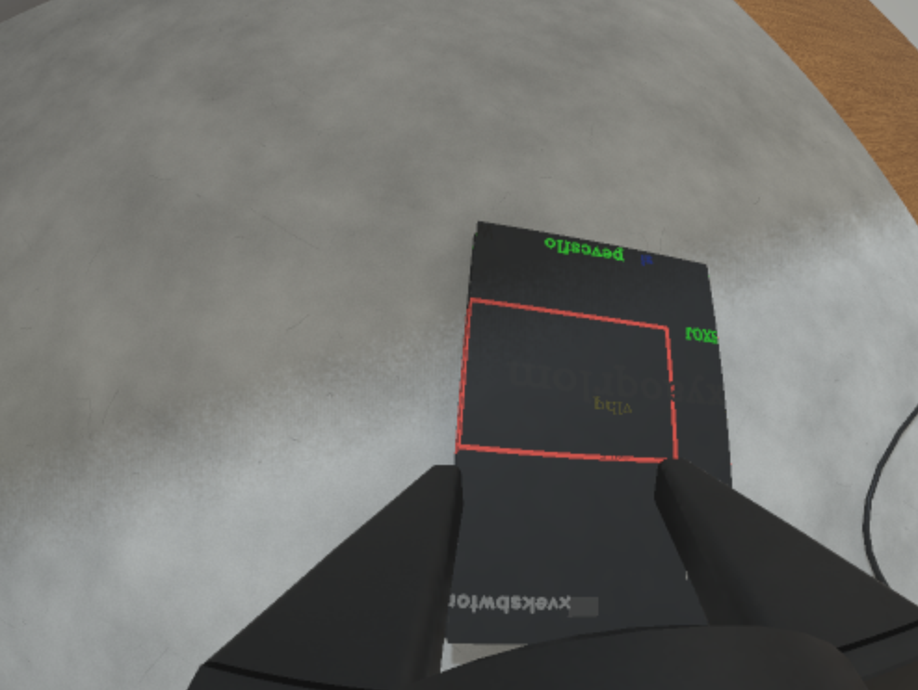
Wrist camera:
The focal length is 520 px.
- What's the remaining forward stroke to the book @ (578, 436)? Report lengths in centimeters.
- The book @ (578, 436): 8.1cm.
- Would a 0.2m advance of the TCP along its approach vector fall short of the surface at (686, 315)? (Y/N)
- N.
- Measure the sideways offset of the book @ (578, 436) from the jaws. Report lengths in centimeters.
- Something like 1.5cm right.
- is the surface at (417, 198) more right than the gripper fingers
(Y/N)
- N.
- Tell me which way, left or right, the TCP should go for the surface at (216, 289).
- Left, as far as I can tell.
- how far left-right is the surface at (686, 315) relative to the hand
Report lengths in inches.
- Just about 2.8in right.
